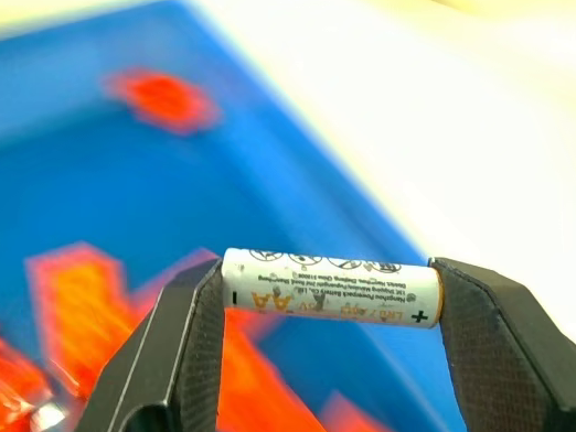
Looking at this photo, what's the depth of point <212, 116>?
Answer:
26.3 cm
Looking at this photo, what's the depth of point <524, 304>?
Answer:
7.4 cm
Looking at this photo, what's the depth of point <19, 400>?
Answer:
16.2 cm
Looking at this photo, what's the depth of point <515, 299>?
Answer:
7.5 cm
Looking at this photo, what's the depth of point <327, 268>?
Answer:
9.6 cm
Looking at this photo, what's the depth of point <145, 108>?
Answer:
26.4 cm
